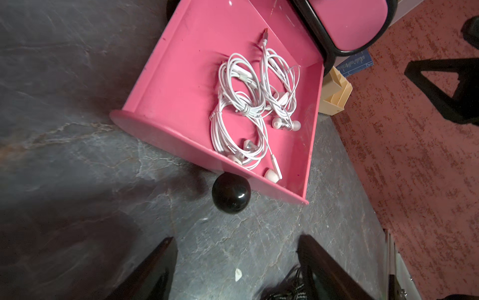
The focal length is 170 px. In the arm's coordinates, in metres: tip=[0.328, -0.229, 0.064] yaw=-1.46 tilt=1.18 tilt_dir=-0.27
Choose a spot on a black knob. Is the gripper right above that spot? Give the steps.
Black knob: pixel (232, 189)
Going straight down, the gripper lands at: (190, 249)
Gap right in the picture ≈ 0.003 m
Gap up in the picture ≈ 0.034 m
Picture right, in the arm's axes = (cos(yaw), sin(yaw)) = (cos(-1.46), sin(-1.46)) = (0.111, -0.994)
Picture up, in the arm's axes = (-sin(yaw), cos(yaw)) = (0.994, 0.111)
Move = gap right * picture right + gap up * picture up = 0.003 * (0.111, -0.994) + 0.034 * (0.994, 0.111) = (0.034, 0.001) m
New position = tip + move = (0.328, -0.229) + (0.034, 0.001) = (0.362, -0.228) m
Distance to move = sqrt(0.034^2 + 0.001^2) = 0.034 m
Lined up (within 0.02 m)? 0.034 >= 0.02, so no
